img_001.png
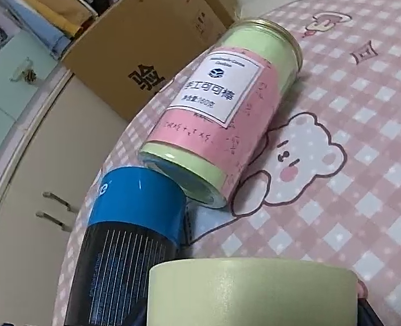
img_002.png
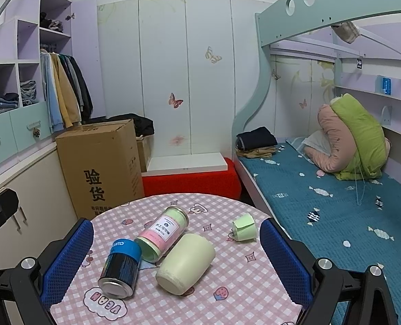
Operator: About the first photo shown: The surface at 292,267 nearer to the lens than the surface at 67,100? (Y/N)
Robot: Y
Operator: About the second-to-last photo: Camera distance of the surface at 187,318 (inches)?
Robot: 2.8 in
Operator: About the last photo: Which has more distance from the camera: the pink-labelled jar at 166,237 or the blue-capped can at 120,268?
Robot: the pink-labelled jar
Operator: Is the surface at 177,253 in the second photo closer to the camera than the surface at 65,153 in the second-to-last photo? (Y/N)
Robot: Y
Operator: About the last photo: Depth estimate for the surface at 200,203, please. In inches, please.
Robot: 24.5 in
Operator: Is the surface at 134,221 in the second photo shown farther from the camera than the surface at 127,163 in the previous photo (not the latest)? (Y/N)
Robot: Y
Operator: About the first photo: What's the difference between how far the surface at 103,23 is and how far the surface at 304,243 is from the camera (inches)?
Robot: 28.7 in
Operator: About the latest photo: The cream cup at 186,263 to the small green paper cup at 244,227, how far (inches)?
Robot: 6.4 in
